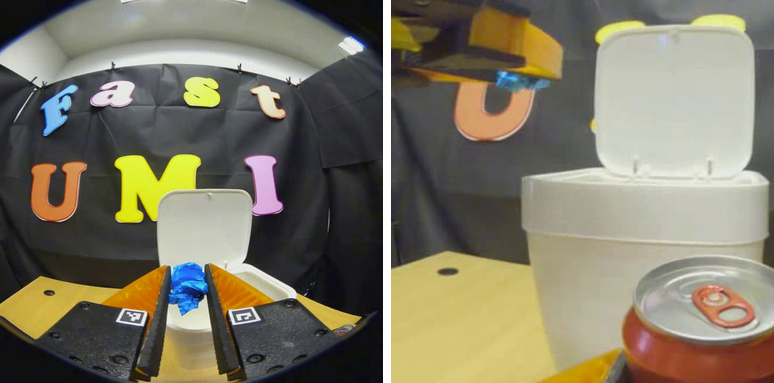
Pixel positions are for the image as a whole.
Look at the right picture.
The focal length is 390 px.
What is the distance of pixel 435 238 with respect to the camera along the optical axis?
111.9cm

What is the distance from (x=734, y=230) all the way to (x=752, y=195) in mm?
31

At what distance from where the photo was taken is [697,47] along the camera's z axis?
0.403 metres

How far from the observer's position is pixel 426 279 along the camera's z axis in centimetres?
84.6

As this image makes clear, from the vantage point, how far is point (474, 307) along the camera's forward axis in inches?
27.40

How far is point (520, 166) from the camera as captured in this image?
946 millimetres

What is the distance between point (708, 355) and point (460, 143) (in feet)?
3.410

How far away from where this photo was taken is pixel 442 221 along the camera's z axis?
1097 millimetres

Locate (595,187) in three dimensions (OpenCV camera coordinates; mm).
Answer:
(9, -3, 277)

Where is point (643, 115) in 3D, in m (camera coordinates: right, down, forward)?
(0.071, -0.105, 0.448)

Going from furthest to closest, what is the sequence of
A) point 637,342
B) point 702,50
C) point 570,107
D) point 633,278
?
point 570,107, point 702,50, point 633,278, point 637,342

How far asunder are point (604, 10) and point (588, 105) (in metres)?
0.285

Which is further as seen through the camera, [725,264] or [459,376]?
[459,376]

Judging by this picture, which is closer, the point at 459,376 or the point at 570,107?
the point at 459,376

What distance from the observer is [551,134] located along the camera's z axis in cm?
91.0

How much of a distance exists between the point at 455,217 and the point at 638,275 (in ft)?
2.935

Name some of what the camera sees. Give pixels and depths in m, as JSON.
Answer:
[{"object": "garbage bin", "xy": [644, 249], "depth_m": 0.270}, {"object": "red pop can", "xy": [713, 379], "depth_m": 0.092}, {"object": "tabletop", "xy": [429, 338], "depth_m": 0.564}]

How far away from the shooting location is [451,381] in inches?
17.38
